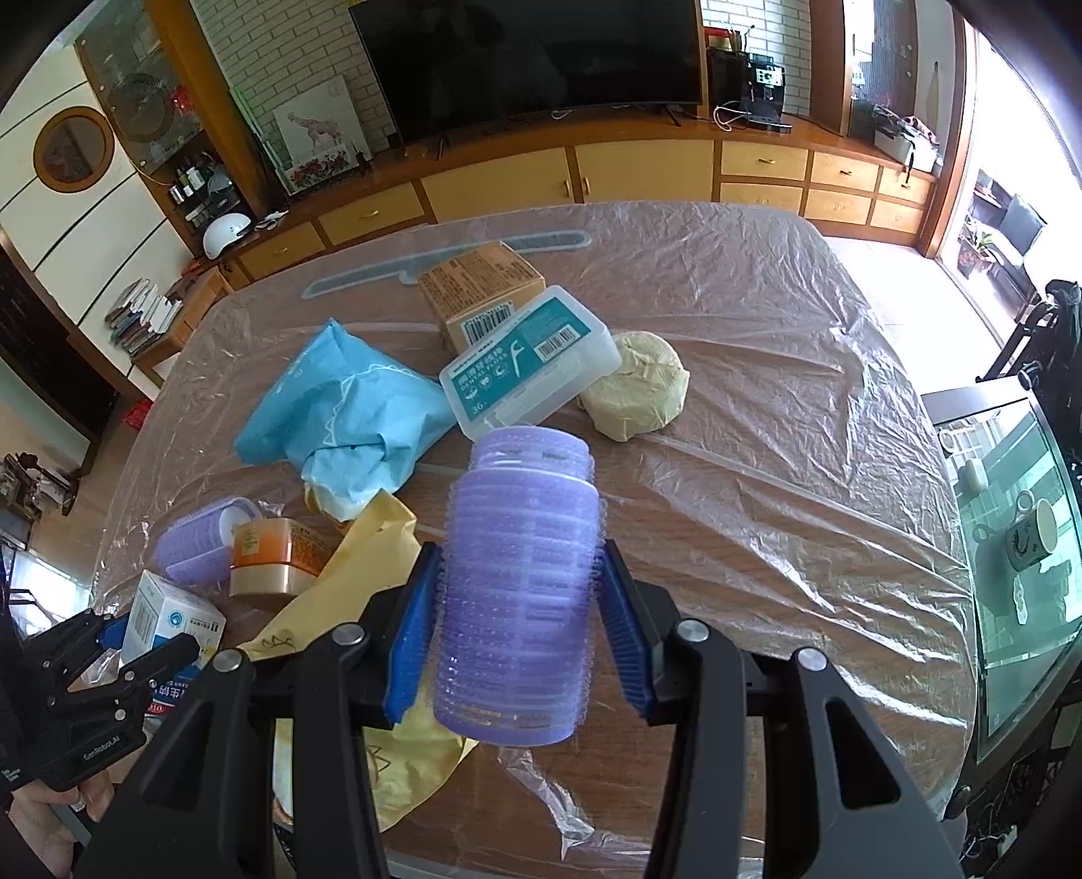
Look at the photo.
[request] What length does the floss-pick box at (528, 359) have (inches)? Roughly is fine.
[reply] 3
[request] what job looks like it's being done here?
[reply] a gripper is picking up or moving a purple hair roller over a table with assorted household items on it.
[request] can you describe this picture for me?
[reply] a black gripper with blue pads holds a purple hair roller above a plastic-covered table of small items, with a tv and wooden cabinets in the background.
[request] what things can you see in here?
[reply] there are purple hair rollers, a blue plastic package, a yellow package, a clear floss-pick box, a brown carton, a roll of tape, a round pale wrapped item, a small white and blue box, two grippers, a tv, and a mug on a glass table.
